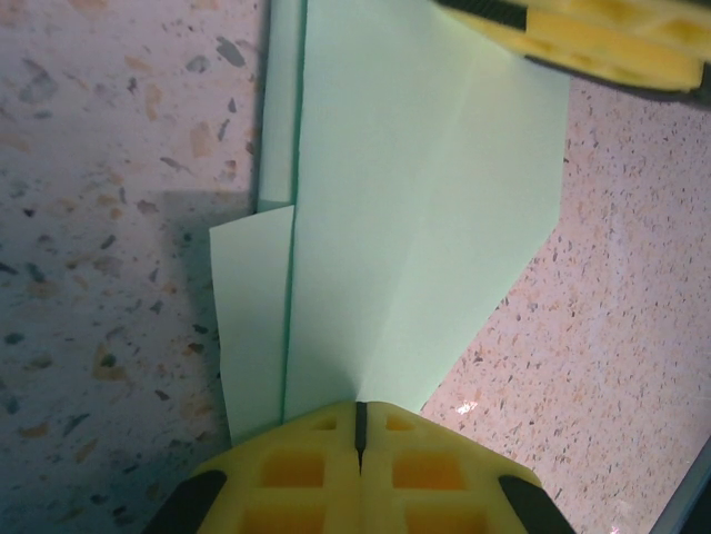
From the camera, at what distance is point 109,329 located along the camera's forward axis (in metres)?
0.063

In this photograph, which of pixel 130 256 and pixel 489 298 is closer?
pixel 130 256

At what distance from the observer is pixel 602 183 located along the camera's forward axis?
0.503 feet

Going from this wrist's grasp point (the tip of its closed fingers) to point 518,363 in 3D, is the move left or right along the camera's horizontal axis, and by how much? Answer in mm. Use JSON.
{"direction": "right", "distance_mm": 49}

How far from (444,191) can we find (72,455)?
0.086m

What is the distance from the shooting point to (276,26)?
0.071m

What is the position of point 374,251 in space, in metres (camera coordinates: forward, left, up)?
(0.090, -0.004, 0.003)

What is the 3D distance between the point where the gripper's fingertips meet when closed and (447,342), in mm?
32

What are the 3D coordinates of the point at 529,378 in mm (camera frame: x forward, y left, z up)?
(140, -57, -37)

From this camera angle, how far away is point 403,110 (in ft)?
0.292

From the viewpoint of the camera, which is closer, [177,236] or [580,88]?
[177,236]

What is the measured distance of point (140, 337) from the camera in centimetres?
6.6

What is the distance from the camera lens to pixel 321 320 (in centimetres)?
8.4

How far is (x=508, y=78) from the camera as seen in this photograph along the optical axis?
0.109 m

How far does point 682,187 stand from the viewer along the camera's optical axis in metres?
0.206

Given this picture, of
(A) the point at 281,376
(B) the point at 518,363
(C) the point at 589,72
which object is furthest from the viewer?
(B) the point at 518,363

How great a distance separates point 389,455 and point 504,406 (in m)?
0.078

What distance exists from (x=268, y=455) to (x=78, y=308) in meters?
0.036

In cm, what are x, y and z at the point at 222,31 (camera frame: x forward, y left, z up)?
(6.7, 2.1, 3.7)

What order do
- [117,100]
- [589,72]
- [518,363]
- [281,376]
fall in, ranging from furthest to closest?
[518,363]
[589,72]
[281,376]
[117,100]

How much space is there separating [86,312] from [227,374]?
2.4cm

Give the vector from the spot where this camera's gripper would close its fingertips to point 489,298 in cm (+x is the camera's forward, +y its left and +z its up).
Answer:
(2.7, -3.6, 2.5)

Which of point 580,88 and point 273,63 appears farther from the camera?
point 580,88

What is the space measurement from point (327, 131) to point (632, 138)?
0.142 metres

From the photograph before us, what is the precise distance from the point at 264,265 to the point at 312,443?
0.102ft

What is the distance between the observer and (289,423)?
7.9cm

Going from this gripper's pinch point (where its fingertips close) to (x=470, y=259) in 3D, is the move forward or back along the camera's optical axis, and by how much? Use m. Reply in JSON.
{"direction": "forward", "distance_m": 0.019}
